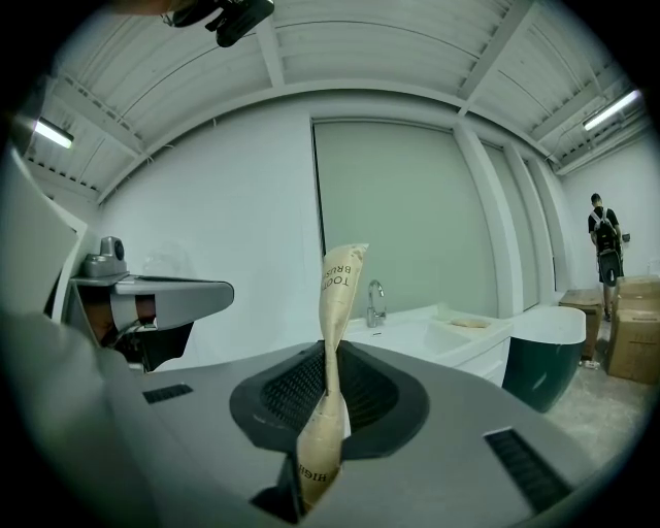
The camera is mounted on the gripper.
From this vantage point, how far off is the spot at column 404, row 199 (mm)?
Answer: About 1082 mm.
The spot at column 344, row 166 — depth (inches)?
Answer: Depth: 43.6 in.
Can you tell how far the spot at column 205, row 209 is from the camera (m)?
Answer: The depth is 0.908 m.
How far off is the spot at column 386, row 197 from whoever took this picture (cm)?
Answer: The camera is 108.3 cm from the spot at column 386, row 197.
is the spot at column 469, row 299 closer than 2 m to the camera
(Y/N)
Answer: Y
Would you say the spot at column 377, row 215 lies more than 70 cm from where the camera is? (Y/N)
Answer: Y
